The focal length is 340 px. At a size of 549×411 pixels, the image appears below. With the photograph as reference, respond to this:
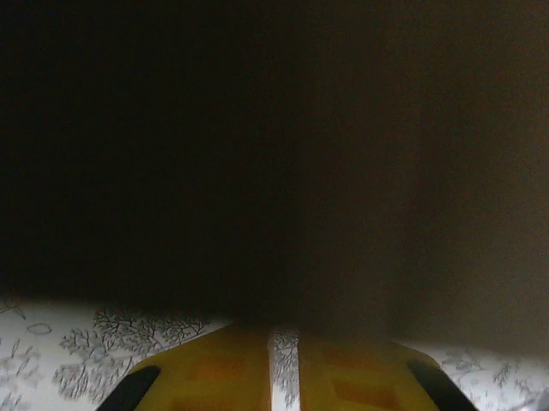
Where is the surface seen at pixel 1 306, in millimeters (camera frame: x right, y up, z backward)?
(-122, -44, -146)

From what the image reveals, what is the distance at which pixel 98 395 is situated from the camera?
0.184ft

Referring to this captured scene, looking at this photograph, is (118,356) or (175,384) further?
(118,356)

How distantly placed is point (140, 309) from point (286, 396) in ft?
0.316

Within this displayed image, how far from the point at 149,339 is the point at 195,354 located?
10.8cm

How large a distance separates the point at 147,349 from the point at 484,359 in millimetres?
233

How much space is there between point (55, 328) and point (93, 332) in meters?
0.016

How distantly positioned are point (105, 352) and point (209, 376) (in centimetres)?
12.7

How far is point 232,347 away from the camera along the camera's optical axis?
71 millimetres

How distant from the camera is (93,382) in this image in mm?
158

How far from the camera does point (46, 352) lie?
0.496 ft

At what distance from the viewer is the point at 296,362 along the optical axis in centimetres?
19.0

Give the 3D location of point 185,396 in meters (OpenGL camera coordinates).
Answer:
(-0.017, -0.035, -0.060)

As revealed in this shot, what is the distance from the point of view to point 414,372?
60 mm

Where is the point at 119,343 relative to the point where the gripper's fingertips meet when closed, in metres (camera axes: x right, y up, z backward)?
(-0.079, -0.033, -0.068)

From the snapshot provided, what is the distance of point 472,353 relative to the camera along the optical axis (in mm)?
242

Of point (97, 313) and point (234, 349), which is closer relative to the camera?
point (234, 349)

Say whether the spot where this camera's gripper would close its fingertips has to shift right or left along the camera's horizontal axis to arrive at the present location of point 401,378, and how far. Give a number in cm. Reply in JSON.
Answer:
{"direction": "right", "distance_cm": 2.0}

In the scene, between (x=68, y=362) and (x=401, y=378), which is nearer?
(x=401, y=378)

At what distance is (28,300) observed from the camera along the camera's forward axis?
15.0 cm

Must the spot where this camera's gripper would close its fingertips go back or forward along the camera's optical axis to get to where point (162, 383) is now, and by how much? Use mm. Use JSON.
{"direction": "back", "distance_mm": 35}

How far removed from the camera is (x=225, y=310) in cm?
18.3

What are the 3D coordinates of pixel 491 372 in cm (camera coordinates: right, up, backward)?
(15.5, -12.1, -24.0)

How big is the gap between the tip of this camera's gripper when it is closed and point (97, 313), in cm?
11.0

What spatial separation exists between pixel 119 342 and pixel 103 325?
0.011m
